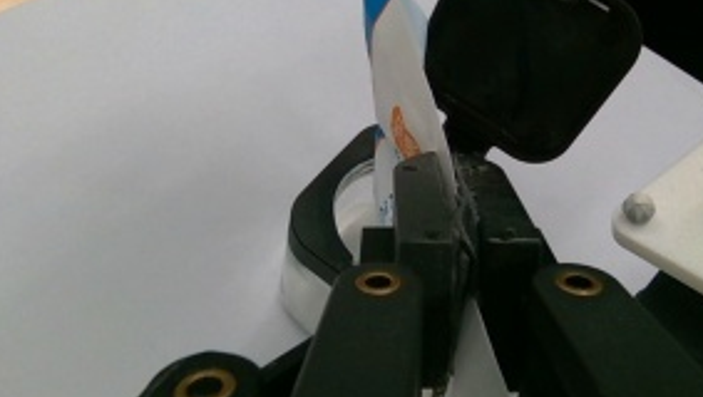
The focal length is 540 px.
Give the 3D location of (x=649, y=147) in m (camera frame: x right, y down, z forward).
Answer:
(0.214, -0.037, 0.371)

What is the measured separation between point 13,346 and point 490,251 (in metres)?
0.230

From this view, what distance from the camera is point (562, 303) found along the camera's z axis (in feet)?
0.230

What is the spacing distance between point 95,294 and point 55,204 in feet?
0.174

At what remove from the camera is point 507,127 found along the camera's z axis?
0.219 metres

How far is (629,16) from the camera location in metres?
0.172

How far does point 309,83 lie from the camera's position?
347 mm

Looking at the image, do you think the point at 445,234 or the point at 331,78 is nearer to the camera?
the point at 445,234

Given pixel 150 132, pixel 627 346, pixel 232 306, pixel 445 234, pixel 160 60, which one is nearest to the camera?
pixel 627 346

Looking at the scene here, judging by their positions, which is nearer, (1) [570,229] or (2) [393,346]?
(2) [393,346]

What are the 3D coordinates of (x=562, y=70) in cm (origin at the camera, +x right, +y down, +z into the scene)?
(7.8, -4.7, 19.3)

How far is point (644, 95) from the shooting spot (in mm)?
401

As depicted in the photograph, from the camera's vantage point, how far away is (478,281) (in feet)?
0.286

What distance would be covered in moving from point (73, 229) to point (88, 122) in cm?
6.6

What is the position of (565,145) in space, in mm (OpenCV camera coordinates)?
(85, -21, 208)

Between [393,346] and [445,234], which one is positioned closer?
[393,346]

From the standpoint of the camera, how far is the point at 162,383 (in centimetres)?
6.2

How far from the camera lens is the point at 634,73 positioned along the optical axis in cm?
41.3

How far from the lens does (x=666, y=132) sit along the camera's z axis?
1.254 feet

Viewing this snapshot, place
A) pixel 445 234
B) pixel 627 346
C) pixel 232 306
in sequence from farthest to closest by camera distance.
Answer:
pixel 232 306 > pixel 445 234 > pixel 627 346

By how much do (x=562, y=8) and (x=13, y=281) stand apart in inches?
10.10

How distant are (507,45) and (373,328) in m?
0.163

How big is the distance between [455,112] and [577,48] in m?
0.058
